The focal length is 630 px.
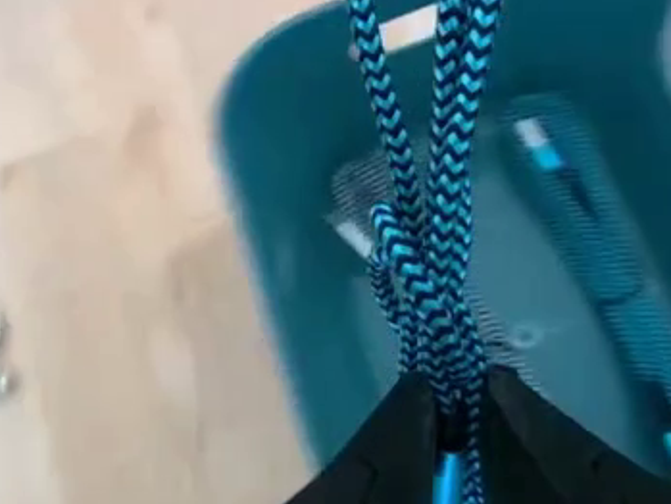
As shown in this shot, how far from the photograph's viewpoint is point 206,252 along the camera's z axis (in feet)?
0.851

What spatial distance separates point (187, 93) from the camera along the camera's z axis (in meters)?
0.285

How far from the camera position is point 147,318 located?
0.255m

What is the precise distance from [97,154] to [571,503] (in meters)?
0.266

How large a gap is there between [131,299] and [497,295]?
14.6cm

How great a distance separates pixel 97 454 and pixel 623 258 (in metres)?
0.213

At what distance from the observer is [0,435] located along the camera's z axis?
0.251 metres

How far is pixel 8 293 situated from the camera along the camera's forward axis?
0.885 ft

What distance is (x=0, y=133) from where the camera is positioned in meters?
0.296

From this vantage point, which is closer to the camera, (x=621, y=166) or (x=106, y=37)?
(x=621, y=166)

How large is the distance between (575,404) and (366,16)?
15.0cm

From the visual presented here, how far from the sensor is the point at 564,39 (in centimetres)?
21.2

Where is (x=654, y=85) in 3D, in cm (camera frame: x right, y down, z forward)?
(10.5, -5.5, 19.8)

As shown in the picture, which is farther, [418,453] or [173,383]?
[173,383]

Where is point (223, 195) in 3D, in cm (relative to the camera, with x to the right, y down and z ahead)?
(-4.6, -2.3, 26.6)

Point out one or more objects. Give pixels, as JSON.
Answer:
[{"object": "blue braided USB cable", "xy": [435, 227]}]

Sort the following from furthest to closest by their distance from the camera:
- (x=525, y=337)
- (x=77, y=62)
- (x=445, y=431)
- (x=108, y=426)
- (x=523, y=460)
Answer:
1. (x=77, y=62)
2. (x=108, y=426)
3. (x=525, y=337)
4. (x=445, y=431)
5. (x=523, y=460)

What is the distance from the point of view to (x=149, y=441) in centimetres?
23.9
